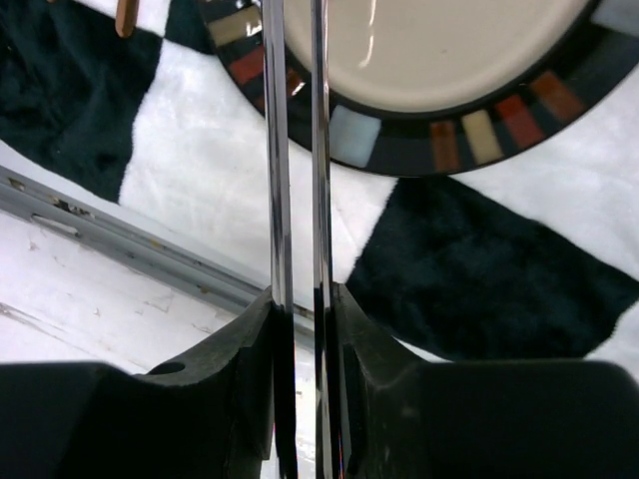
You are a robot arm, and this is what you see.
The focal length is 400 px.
**Please tell me the depth of point (475, 260) as seen from the camera. I need it in mm. A rough figure will do.**
About 236 millimetres

**Between point (40, 74) and point (53, 196), which is further from where the shot was taken?**
Point (53, 196)

**How do point (397, 330) and point (500, 188) compare, which is closer to the camera?**
Point (500, 188)

**What's the z-distance of point (375, 26) from the camera, in mm? A rough figure will do.**
About 196 millimetres

**Point (500, 188) is how far from point (40, 74), in mm? A rough figure will do.**
About 283 millimetres

**How much is the distance from point (375, 26) to point (397, 330), in mm? A rough figure will do.**
About 182 millimetres

**How much distance separates the camera from point (503, 311), in mm? A rough figure will do.**
About 244 millimetres

